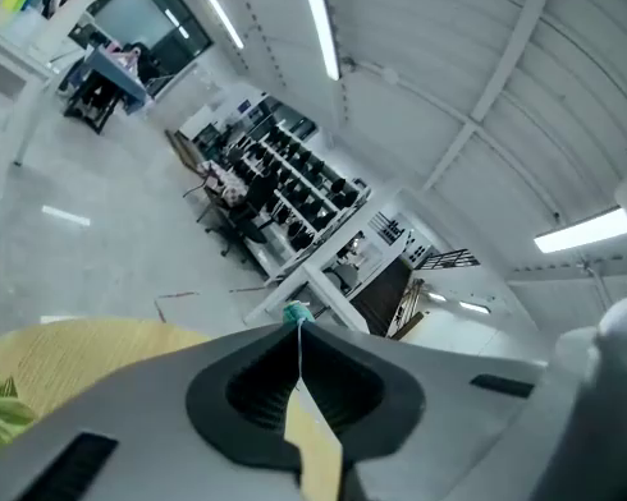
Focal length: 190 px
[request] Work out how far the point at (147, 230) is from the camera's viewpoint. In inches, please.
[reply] 51.0 inches
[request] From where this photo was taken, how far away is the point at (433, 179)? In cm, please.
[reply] 240.7 centimetres
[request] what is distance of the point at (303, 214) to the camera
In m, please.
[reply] 2.666 metres
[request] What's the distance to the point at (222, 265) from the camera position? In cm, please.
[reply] 201.0 centimetres
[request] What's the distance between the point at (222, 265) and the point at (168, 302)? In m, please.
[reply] 0.961 metres
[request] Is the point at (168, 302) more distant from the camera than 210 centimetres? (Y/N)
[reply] N
